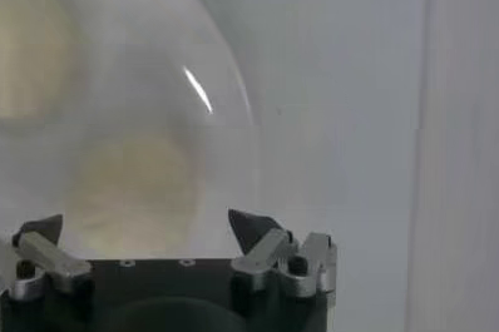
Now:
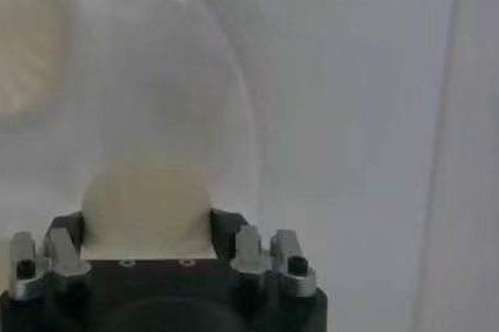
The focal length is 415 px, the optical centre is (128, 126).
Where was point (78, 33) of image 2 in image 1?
[86, 37]
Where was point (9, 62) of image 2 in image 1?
[21, 65]
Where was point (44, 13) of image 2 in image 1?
[53, 18]
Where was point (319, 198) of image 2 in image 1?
[311, 191]
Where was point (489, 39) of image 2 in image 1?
[452, 41]
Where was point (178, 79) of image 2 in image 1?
[180, 80]
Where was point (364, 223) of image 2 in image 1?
[353, 214]
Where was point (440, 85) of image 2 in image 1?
[413, 83]
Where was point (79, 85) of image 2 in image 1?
[88, 87]
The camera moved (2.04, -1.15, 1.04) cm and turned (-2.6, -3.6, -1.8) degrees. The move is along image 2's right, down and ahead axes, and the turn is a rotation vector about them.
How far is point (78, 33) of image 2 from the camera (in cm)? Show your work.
In image 1: (86, 37)
Lens distortion: small
With the camera's turn undone = (86, 37) rotated by (2.6, 3.6, 1.8) degrees = (115, 17)
Disparity in x = 115 - 78 = 37 px
Pixels from centre = 115 - 128 = -13 px
Depth = (focal length · move right - pixels from centre · move ahead) / disparity = (415 · 2.04 - (-13) · 1.04) / 37 = (846.6 - (-13.52)) / 37 = 860.12 / 37 = 23.2 cm
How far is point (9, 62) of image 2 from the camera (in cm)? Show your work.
In image 1: (21, 65)
Lens distortion: small
With the camera's turn undone = (21, 65) rotated by (2.6, 3.6, 1.8) degrees = (50, 44)
Disparity in x = 50 - 9 = 41 px
Pixels from centre = 50 - 128 = -78 px
Depth = (focal length · move right - pixels from centre · move ahead) / disparity = (415 · 2.04 - (-78) · 1.04) / 41 = (846.6 - (-81.12)) / 41 = 927.72 / 41 = 22.6 cm
